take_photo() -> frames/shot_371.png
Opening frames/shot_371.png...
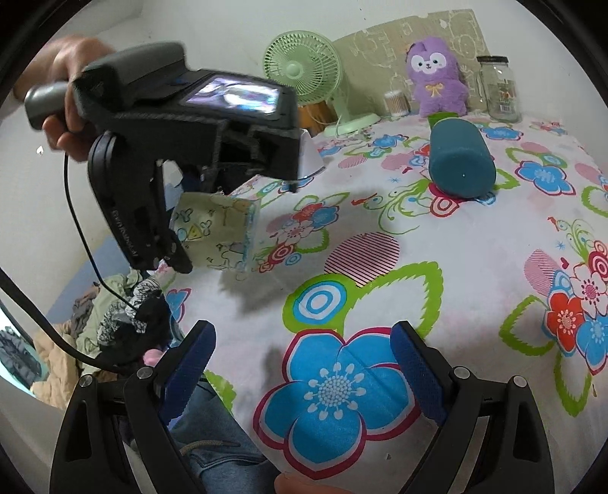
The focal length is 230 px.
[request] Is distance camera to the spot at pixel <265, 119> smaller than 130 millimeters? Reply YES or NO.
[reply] YES
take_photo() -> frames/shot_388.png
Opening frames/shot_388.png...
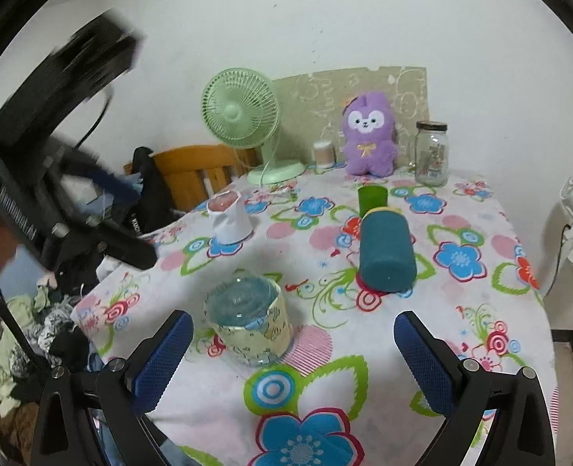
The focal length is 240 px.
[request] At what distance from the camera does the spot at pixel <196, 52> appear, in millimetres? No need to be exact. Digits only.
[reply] 673
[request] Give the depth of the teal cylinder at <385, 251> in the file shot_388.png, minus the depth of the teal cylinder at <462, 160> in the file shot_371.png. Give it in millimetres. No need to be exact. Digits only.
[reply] 89
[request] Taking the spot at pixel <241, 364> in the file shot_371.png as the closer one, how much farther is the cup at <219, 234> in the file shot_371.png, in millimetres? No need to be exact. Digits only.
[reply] 28
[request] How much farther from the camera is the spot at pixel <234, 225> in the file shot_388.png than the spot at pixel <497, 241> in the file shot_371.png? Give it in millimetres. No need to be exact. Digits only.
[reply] 264
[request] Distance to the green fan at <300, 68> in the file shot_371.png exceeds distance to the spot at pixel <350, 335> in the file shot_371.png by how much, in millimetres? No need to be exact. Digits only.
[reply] 290
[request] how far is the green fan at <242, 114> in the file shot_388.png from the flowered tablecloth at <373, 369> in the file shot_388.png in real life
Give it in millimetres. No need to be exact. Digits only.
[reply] 555
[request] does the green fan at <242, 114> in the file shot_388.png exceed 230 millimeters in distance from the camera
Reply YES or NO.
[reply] YES
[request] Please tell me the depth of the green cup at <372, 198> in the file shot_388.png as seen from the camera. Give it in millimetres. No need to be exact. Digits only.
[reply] 367
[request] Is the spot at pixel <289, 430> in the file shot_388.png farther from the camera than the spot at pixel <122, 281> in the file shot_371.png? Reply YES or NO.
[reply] NO
